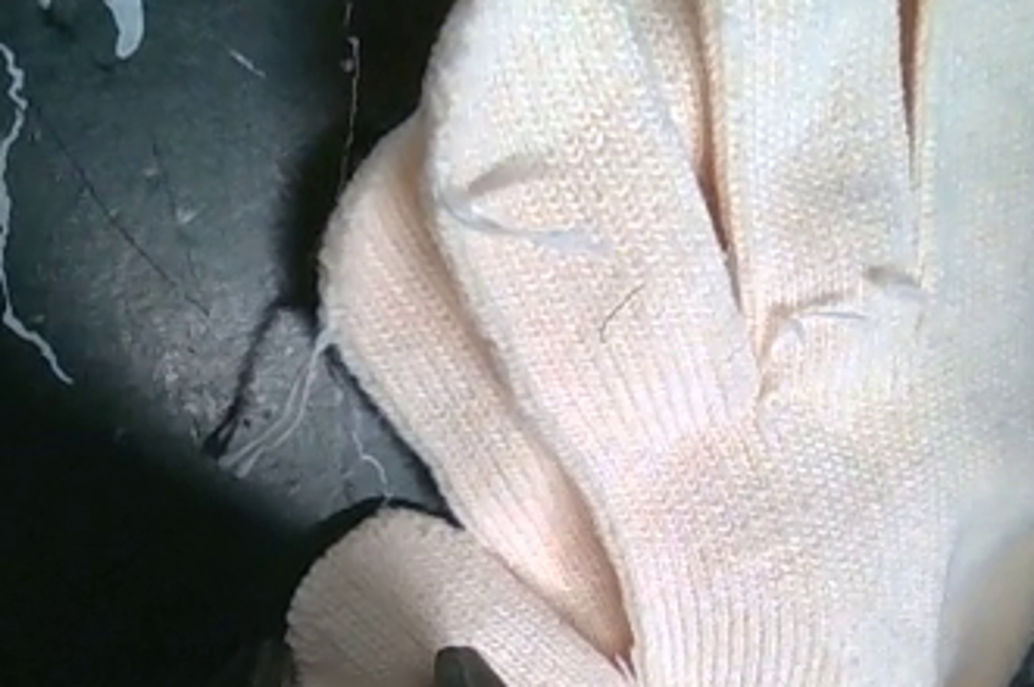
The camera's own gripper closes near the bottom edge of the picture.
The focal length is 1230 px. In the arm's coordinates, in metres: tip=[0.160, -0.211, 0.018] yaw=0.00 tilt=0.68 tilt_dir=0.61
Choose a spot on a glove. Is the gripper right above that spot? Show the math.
Glove: pixel (798, 473)
Going straight down, the gripper lands at: (344, 655)
Offset right in the image ~ 0.058 m
Offset up in the image ~ 0.016 m
Image right, in the arm's axes = (cos(yaw), sin(yaw)) = (cos(0.00), sin(0.00)) = (1.000, 0.000)
Image up, in the arm's axes = (-sin(yaw), cos(yaw)) = (0.000, 1.000)
Move = offset right * image right + offset up * image up = 0.058 * (1.000, 0.000) + 0.016 * (0.000, 1.000) = (0.058, 0.016) m
Target = tip + move = (0.160, -0.211) + (0.058, 0.016) = (0.218, -0.195) m
Length of the move = sqrt(0.058**2 + 0.016**2) = 0.060 m
Lined up (within 0.02 m)? 0.060 >= 0.02, so no
